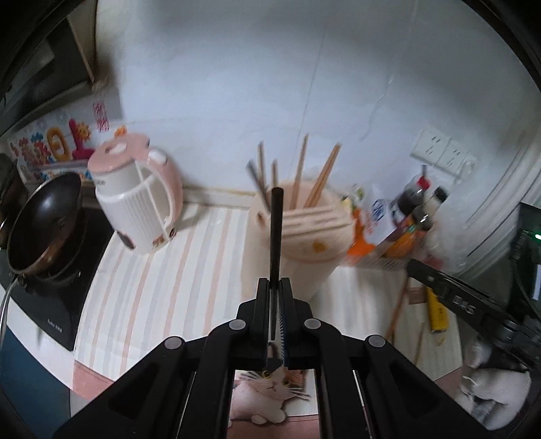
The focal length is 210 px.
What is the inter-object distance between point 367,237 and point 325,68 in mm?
311

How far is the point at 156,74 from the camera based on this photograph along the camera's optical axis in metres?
0.243

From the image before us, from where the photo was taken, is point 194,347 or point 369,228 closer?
point 194,347

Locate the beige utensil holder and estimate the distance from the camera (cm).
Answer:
(298,260), 21.7 cm

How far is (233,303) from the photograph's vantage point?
1.204 feet

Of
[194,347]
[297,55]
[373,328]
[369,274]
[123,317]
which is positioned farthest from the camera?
[369,274]

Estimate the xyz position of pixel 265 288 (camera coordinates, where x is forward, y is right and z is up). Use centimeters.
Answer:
(10.9, -0.3, -3.2)

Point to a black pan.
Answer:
(44,220)

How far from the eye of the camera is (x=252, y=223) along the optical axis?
0.794 ft

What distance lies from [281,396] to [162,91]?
1.880 ft

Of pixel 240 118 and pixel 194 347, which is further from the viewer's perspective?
pixel 240 118

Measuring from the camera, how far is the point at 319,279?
0.257 m

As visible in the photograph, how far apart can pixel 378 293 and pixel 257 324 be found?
1.455 feet

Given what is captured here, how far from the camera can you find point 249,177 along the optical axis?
1.446 ft

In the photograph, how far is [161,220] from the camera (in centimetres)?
35.9

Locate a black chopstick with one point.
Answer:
[276,230]

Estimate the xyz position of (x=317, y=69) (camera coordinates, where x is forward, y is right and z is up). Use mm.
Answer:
(250, 74, 259)

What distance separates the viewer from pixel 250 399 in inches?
9.85

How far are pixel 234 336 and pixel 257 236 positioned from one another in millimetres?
166

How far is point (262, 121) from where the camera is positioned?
13.17 inches
